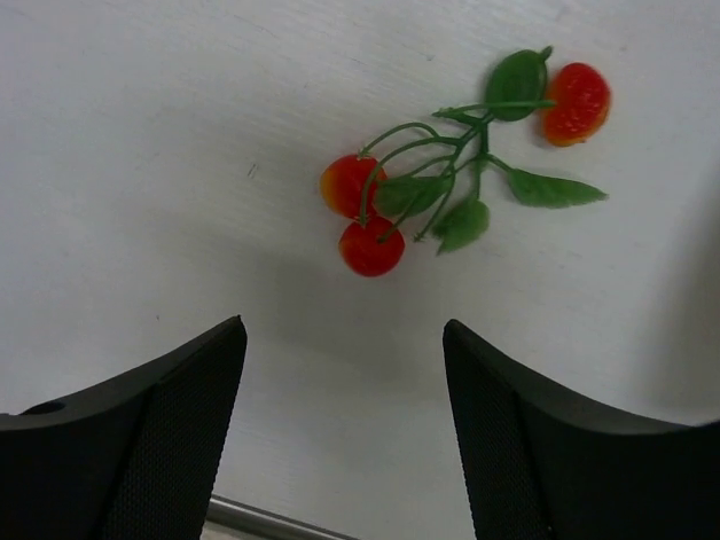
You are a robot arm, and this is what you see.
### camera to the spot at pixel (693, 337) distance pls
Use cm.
19.6 cm

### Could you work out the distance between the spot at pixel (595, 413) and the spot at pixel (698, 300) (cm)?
15.5 cm

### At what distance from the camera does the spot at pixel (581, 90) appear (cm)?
14.8 cm

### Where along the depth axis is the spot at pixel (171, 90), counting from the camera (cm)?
16.3 cm

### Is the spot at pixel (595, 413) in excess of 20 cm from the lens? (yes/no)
no

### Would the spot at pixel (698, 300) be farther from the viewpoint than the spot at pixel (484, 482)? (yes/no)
yes

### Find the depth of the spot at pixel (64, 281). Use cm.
20.4 cm

